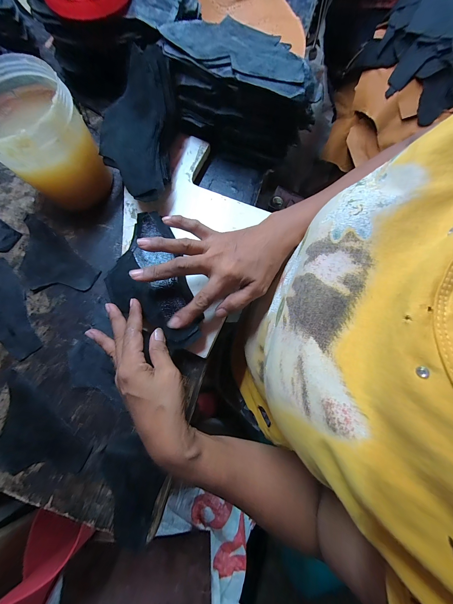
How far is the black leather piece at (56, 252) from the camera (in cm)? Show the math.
Endpoints: (24, 220), (92, 287)
Physical size ≈ 14.0 cm
Size in the image = √((92 - 24)² + (287 - 220)²) = 95 px
Focal length ≈ 230 px
Depth = focal length × physical size / size in the image = 230 × 14.0 / 95 = 33.9 cm
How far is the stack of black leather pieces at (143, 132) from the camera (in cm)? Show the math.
Endpoints: (155, 44), (134, 198)
Physical size ≈ 20.6 cm
Size in the image = √((155 - 134)² + (198 - 44)²) = 155 px
Depth = focal length × physical size / size in the image = 230 × 20.6 / 155 = 30.6 cm
